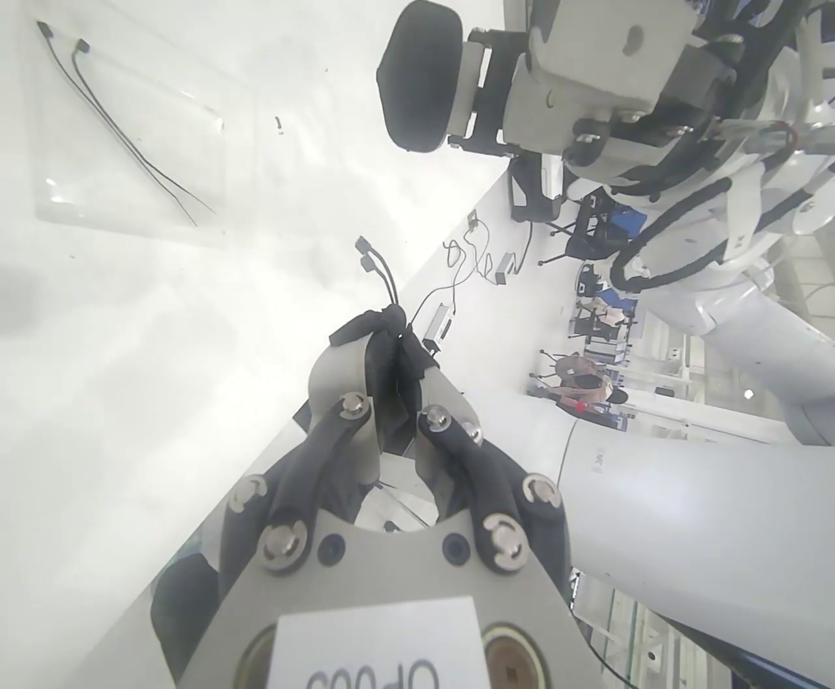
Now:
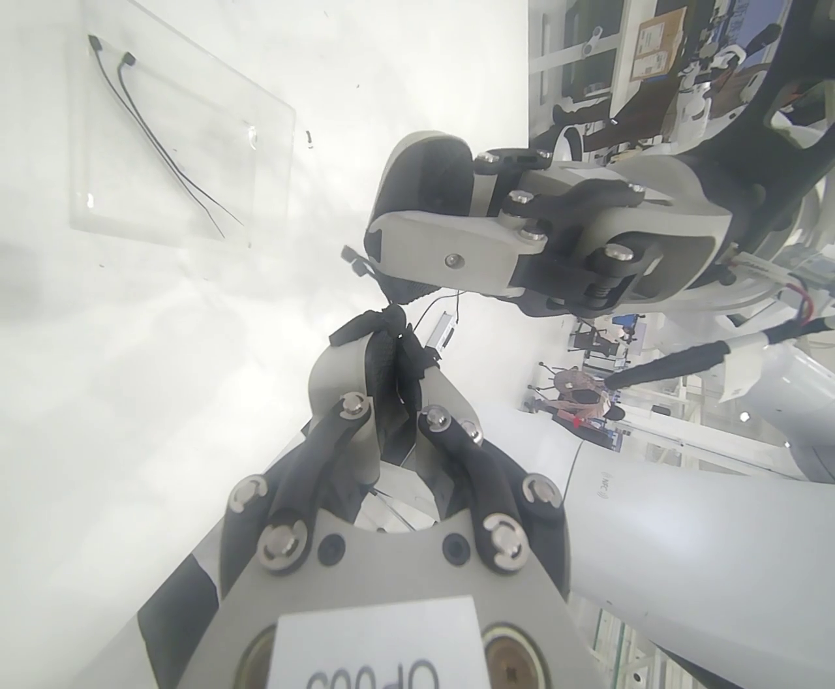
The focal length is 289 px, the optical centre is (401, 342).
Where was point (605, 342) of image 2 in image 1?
[605, 326]
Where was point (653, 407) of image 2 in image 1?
[657, 389]
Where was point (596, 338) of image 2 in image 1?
[596, 323]
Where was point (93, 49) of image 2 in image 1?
[44, 36]
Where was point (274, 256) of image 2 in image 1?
[251, 244]
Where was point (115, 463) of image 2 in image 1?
[101, 455]
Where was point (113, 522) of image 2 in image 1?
[104, 513]
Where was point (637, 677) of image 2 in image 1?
[651, 656]
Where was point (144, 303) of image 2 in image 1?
[119, 294]
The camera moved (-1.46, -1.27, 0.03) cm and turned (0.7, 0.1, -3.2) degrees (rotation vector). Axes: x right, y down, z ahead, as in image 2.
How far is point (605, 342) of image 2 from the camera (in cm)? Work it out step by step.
Same point in image 1: (605, 326)
Lens distortion: small
With the camera's turn undone = (605, 326) rotated by (-0.7, -0.1, 3.2) degrees = (605, 341)
Disparity in y = 341 - 342 = -1 px, too small to triangulate
Depth by eye ≈ 532.9 cm
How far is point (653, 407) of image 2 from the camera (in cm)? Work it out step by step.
Same point in image 1: (657, 389)
Lens distortion: small
With the camera's turn undone = (657, 389) rotated by (-0.7, -0.1, 3.2) degrees = (654, 407)
Disparity in x = 654 - 653 = 1 px, too small to triangulate
Depth by eye ≈ 499.6 cm
